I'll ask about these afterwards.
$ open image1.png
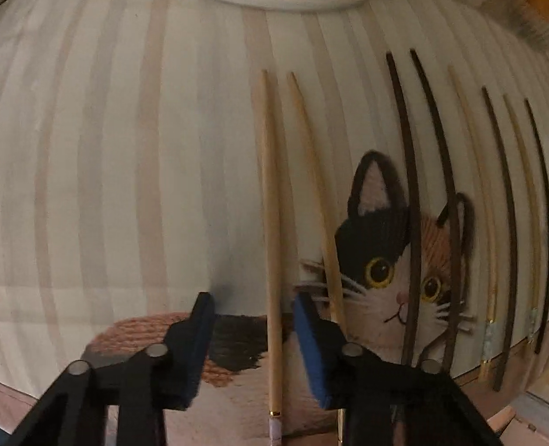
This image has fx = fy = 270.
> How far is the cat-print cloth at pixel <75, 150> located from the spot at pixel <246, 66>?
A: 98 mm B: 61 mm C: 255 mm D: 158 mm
A
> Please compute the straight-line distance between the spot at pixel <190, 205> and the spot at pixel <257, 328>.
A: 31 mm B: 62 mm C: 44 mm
B
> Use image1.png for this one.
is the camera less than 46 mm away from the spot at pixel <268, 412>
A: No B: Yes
A
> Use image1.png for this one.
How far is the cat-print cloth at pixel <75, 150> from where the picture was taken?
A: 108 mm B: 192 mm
A
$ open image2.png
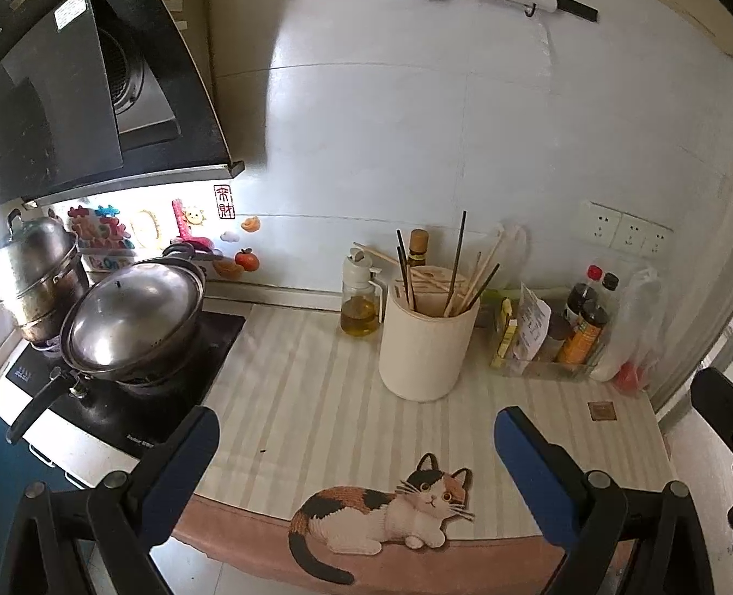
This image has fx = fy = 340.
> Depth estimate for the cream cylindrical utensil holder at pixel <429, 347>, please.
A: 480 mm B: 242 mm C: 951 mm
A
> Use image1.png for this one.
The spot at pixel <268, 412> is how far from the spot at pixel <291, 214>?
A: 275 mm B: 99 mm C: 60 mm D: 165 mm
B
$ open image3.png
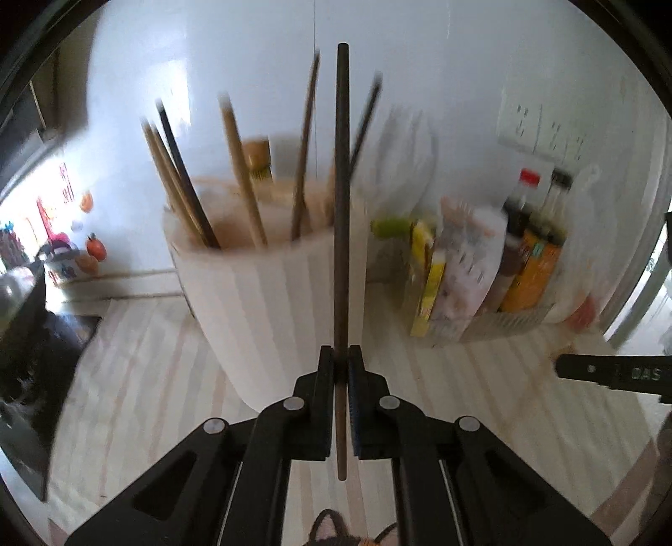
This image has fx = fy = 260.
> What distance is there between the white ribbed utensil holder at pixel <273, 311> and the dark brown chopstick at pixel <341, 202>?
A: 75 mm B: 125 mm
A
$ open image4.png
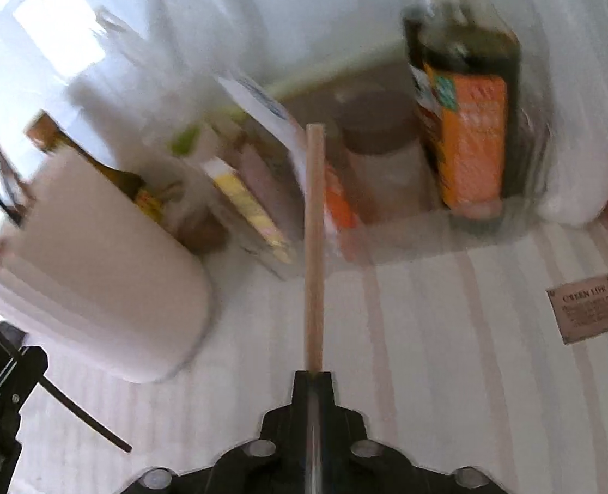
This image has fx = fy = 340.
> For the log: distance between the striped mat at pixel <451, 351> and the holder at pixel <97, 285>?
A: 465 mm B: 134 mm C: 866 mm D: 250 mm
D
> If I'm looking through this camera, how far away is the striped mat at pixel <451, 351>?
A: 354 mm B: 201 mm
B
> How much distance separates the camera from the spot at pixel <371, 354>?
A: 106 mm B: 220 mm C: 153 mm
B
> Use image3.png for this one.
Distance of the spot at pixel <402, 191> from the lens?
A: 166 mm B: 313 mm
B
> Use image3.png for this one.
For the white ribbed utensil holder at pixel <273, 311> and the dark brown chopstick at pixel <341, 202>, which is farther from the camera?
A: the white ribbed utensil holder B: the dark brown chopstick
A
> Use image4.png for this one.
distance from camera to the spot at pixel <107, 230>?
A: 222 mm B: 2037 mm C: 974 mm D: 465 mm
A
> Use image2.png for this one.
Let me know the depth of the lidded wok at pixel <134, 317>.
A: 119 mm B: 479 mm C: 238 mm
B
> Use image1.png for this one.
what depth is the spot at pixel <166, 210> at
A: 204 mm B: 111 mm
B
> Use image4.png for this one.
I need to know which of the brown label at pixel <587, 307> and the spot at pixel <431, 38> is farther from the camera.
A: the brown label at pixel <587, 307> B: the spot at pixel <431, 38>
A
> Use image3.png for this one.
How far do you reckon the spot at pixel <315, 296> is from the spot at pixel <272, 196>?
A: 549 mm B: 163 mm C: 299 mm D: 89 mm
D
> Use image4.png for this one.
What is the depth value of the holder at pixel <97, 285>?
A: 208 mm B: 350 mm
A
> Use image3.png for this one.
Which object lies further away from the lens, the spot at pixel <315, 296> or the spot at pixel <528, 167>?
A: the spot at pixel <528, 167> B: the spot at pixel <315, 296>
A
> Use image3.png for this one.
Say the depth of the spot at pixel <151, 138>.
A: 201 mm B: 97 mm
B
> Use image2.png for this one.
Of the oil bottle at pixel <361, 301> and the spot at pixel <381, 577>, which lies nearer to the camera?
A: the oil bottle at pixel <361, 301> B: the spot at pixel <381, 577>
B
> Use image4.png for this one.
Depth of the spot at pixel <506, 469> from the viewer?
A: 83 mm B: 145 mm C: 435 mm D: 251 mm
B
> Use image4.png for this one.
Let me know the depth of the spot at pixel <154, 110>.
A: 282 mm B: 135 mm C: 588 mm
A
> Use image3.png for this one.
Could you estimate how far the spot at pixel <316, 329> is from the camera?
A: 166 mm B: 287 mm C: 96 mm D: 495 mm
A
